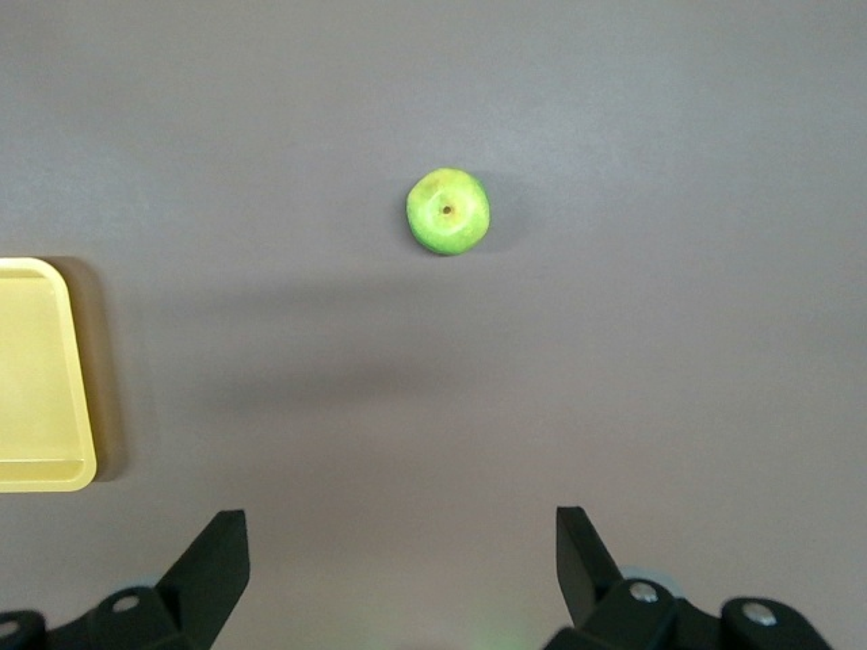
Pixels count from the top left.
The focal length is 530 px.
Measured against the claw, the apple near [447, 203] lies right.
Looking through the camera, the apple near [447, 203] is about 0.479 m away.
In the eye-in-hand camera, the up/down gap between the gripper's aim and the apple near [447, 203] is 0.135 m up.
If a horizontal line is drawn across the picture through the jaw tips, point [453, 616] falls below it.
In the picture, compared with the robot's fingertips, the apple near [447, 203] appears higher.
